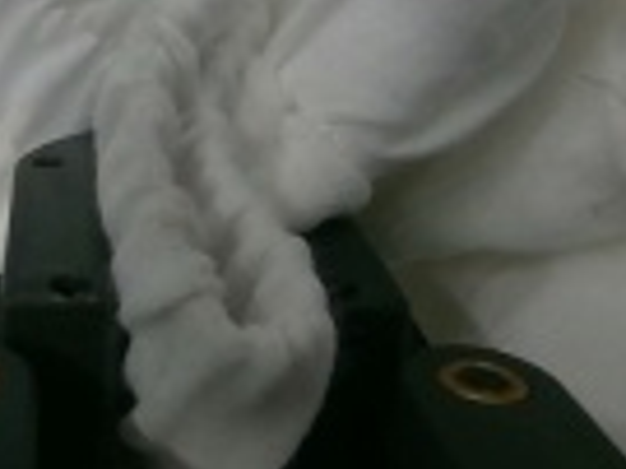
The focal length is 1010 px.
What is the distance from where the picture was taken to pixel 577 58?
0.385 ft

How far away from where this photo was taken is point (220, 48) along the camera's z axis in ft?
0.33

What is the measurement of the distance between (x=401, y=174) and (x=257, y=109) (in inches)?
0.73

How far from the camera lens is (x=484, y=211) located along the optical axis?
10.9 centimetres

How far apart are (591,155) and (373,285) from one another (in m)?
0.04

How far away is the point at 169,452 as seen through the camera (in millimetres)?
78

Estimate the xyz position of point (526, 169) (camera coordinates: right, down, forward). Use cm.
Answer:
(2.0, -0.7, 10.9)

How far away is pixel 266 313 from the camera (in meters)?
0.08

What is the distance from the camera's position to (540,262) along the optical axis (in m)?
0.11

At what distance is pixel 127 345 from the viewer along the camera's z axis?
7.8cm

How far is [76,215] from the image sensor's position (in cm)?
8.4

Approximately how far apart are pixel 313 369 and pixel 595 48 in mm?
58

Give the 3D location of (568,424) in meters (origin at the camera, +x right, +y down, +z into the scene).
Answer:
(0.016, 0.012, 0.073)

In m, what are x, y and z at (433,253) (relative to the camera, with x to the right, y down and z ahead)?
(0.012, 0.002, 0.112)

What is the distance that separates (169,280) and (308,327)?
0.01 meters

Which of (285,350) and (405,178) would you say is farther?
(405,178)

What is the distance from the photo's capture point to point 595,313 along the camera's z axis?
11.1cm

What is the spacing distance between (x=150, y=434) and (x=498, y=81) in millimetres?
49

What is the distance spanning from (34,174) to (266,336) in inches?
1.09
